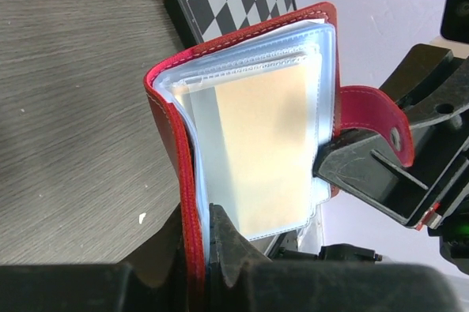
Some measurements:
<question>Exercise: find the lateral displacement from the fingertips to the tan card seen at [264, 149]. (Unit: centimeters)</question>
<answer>2.9 to the right</answer>
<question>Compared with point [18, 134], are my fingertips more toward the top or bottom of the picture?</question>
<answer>bottom</answer>
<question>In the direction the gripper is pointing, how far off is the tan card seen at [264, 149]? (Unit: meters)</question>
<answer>0.017</answer>
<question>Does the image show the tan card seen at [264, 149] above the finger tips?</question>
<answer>yes</answer>
